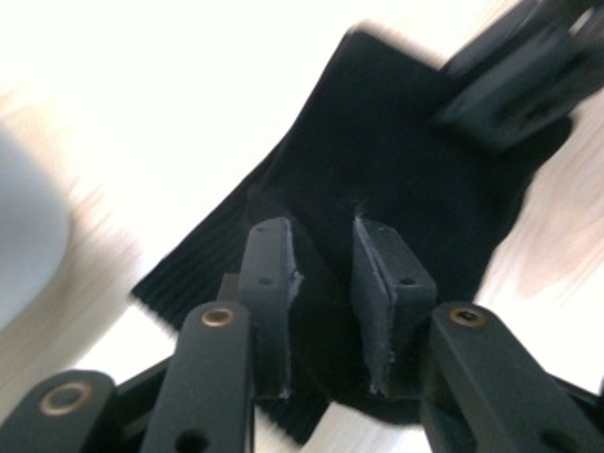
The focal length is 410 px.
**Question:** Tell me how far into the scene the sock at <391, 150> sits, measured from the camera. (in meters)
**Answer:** About 0.122 meters.

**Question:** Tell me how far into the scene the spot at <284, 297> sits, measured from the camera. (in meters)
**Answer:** About 0.074 meters.

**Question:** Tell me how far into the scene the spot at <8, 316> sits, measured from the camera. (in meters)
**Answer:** About 0.123 meters.

